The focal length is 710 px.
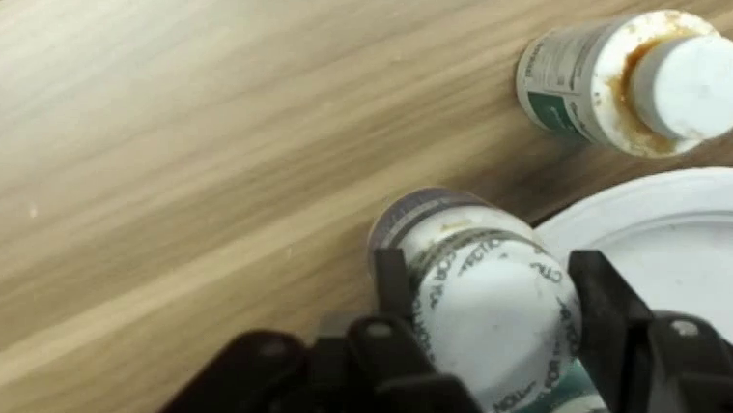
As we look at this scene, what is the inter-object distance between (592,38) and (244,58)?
4.94 inches

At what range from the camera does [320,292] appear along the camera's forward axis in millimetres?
284

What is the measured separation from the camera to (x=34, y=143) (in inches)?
10.47

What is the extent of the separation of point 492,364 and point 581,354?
2.0 centimetres

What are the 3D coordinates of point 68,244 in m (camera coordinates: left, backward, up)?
(0.116, -0.274, -0.015)

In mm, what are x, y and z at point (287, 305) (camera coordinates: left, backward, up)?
(32, -285, -40)

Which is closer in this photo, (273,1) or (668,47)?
(668,47)

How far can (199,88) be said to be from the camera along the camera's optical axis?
26.6cm

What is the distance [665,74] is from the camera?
17.8 cm

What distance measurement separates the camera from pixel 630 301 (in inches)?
5.50

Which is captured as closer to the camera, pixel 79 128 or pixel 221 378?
pixel 221 378

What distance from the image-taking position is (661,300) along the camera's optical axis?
294 millimetres

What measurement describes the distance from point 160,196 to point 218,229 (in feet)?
0.08

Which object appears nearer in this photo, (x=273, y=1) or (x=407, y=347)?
(x=407, y=347)

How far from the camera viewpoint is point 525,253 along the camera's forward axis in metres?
0.16

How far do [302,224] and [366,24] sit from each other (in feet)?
0.26

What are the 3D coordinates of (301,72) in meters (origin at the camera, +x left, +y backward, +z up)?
(0.025, -0.267, 0.051)

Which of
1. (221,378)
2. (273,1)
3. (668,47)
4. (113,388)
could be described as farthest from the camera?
(113,388)

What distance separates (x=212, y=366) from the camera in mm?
115

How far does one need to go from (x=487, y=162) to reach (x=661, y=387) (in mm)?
172

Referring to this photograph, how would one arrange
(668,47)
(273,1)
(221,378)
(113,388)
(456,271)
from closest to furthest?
(221,378) → (456,271) → (668,47) → (273,1) → (113,388)

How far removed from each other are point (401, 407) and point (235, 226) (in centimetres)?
18.9

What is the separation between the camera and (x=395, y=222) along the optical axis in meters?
0.20
